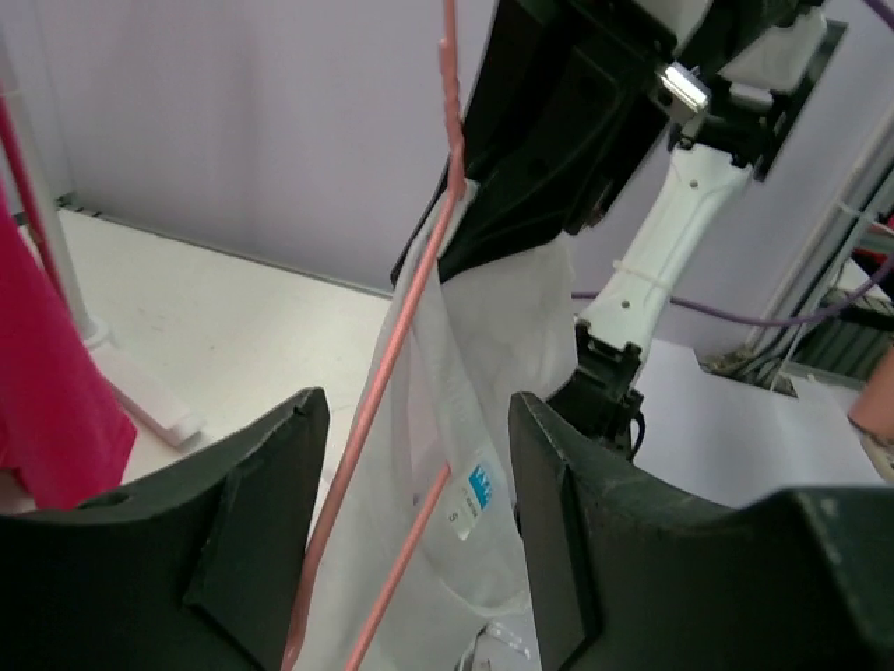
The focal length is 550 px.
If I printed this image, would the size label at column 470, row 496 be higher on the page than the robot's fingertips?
No.
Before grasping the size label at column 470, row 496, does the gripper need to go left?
No.
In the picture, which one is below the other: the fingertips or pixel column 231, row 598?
Pixel column 231, row 598.
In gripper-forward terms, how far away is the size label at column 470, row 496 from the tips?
Approximately 0.016 metres.
